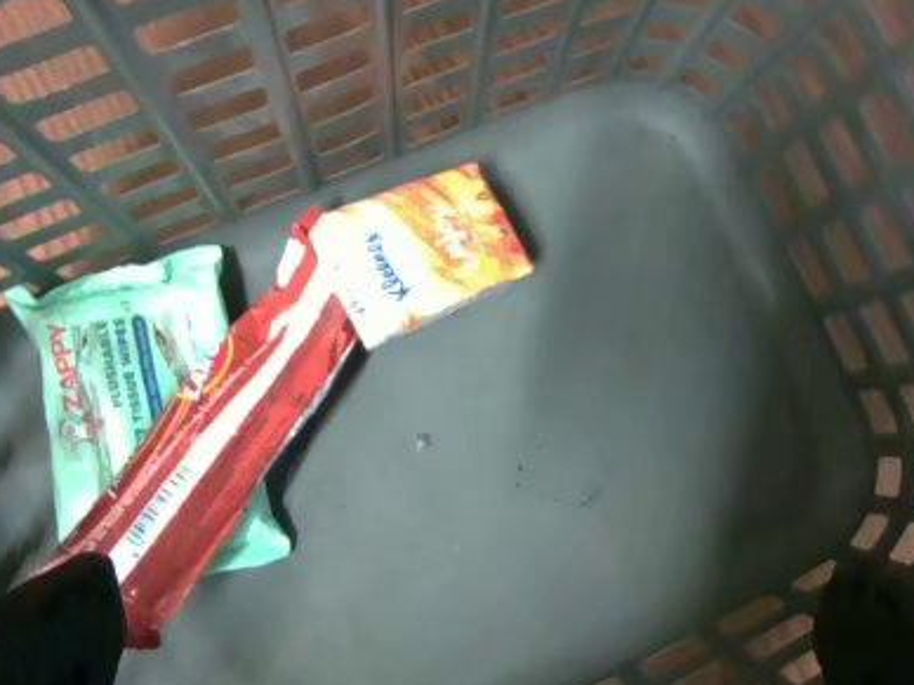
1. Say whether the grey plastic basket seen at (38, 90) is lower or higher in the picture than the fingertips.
Higher
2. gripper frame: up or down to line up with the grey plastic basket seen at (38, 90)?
Up
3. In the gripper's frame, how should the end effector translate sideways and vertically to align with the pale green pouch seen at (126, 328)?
12.8 cm to the left / 5.4 cm down
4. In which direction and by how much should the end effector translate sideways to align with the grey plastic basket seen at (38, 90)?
10.7 cm to the left
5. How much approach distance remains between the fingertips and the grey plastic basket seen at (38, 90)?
12.7 cm
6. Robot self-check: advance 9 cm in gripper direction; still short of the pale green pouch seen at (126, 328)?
Yes
